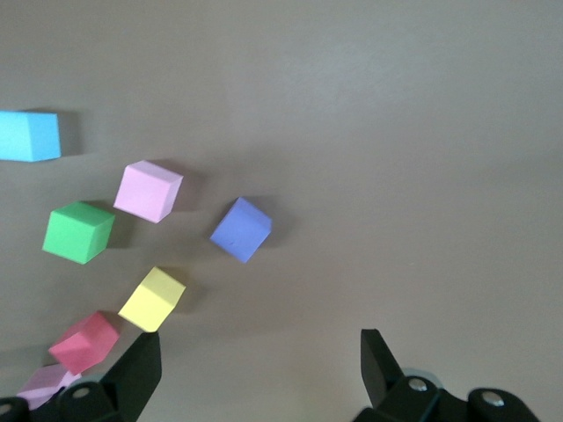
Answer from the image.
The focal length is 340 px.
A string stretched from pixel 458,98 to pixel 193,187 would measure 15.8 inches.
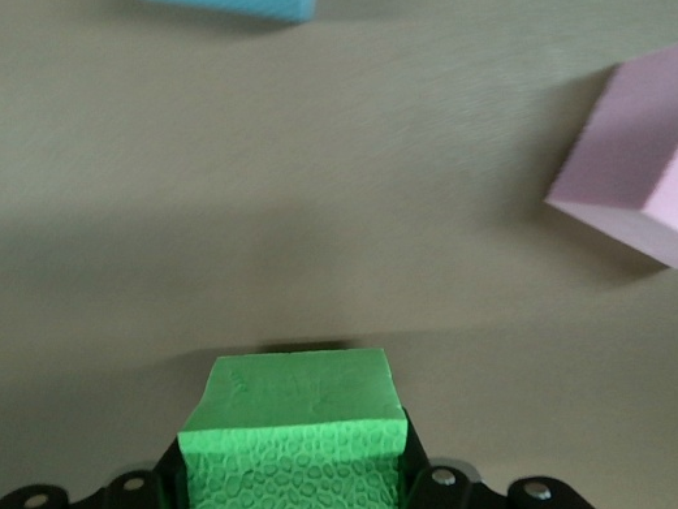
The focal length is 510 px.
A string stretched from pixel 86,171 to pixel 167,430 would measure 4.2 inches.
